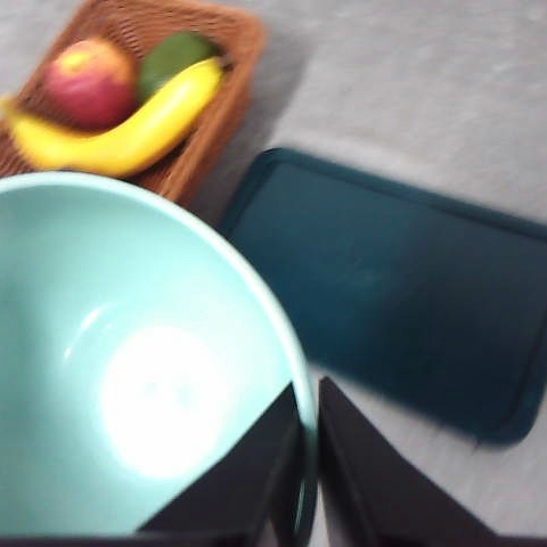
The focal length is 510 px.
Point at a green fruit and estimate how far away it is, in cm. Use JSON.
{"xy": [176, 57], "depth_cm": 40.7}
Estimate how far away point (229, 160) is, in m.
0.45
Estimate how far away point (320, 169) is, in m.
0.42
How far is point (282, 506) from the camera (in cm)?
8.7
